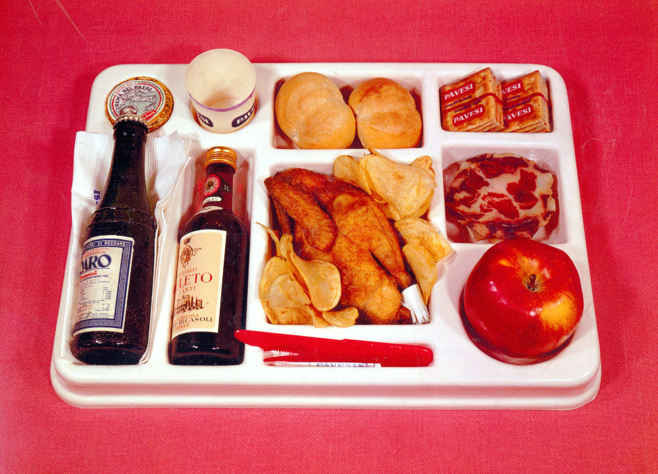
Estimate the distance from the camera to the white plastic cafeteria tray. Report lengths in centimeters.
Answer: 47.4 centimetres.
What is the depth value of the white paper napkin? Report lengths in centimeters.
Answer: 51.2 centimetres.
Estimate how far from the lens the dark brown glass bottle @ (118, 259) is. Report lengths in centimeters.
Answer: 45.3 centimetres.
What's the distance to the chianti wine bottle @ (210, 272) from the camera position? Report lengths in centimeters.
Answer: 46.1 centimetres.
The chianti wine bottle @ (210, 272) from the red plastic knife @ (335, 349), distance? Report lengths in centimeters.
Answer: 10.2 centimetres.
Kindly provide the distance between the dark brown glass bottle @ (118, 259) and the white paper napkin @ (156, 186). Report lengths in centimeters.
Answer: 8.1 centimetres.
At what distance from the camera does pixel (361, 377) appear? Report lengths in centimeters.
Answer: 46.0 centimetres.
